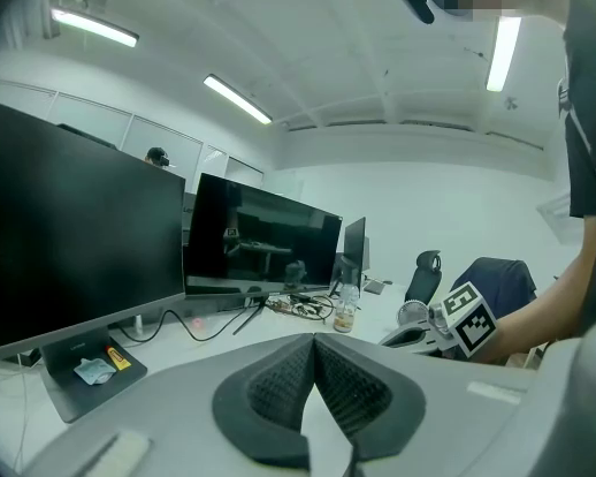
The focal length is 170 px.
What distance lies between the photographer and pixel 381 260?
8.297 ft

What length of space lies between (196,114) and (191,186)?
3.949 ft

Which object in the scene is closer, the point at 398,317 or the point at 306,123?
the point at 398,317

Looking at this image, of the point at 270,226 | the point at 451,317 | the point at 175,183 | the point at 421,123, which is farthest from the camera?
the point at 421,123

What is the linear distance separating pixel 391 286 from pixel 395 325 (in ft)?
3.193

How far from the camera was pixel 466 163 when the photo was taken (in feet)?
6.333

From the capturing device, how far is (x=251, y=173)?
349.7cm

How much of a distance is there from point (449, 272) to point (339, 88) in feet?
11.119

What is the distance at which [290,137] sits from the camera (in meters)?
3.881

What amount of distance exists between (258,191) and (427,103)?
3.324m

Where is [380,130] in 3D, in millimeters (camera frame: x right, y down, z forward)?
(1501, -2066, 2781)

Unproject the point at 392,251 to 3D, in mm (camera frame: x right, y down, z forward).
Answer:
(1475, 198, 2454)

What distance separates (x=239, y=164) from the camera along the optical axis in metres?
3.257

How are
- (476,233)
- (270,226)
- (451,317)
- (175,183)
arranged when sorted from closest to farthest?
1. (451,317)
2. (175,183)
3. (270,226)
4. (476,233)

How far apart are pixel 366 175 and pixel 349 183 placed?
33.8 cm

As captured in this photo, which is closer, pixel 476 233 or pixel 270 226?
pixel 270 226

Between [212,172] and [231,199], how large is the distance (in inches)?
113.03

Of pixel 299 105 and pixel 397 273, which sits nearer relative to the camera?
pixel 397 273

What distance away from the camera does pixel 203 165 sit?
2687 millimetres

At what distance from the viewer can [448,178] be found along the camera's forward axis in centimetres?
208.9

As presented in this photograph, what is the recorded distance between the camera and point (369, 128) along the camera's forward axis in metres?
2.890

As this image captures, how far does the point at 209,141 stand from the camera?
2.677m

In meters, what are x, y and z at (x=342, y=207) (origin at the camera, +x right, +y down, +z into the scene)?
(0.778, -0.548, 2.986)
